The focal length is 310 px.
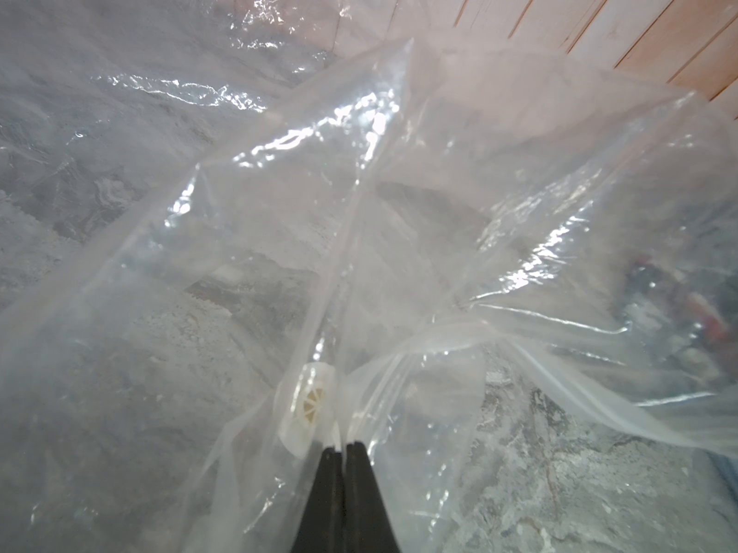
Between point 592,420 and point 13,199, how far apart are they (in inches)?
17.37

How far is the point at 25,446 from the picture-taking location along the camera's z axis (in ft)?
0.449

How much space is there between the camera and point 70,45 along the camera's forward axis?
264 mm

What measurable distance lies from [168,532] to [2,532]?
6.8 cm

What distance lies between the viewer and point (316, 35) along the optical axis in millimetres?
395

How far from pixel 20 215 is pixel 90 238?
4.4 cm

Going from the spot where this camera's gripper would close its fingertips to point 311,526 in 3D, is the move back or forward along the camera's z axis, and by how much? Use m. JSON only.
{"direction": "back", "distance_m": 0.030}

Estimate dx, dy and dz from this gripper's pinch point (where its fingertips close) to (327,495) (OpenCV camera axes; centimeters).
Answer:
(-0.2, -0.3, -2.3)

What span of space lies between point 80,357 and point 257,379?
9.8cm

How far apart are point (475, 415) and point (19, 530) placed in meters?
0.250

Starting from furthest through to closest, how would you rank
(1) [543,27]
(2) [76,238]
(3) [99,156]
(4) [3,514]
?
1. (1) [543,27]
2. (3) [99,156]
3. (2) [76,238]
4. (4) [3,514]

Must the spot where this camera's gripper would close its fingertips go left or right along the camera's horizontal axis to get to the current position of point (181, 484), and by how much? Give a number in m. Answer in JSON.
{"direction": "left", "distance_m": 0.089}

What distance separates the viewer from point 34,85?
0.763 feet

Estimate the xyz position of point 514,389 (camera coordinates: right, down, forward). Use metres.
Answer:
(0.108, 0.080, 0.242)

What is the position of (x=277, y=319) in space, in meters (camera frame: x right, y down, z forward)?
(-0.064, 0.028, 0.210)

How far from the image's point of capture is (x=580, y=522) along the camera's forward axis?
0.212 metres

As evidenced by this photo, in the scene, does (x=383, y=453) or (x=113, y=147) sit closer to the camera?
(x=383, y=453)

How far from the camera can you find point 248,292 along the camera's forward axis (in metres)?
0.211

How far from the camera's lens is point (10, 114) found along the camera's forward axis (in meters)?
0.214

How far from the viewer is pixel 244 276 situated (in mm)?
215

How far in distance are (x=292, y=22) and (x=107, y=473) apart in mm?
464

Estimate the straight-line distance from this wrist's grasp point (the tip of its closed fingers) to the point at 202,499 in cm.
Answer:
11.4

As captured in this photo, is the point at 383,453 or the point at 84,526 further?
the point at 383,453

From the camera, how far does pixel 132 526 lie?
138mm

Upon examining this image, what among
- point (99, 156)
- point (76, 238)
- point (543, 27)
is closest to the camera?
point (76, 238)

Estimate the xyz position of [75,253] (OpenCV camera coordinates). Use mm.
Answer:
(-189, -14, 185)

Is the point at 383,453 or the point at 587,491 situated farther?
the point at 587,491
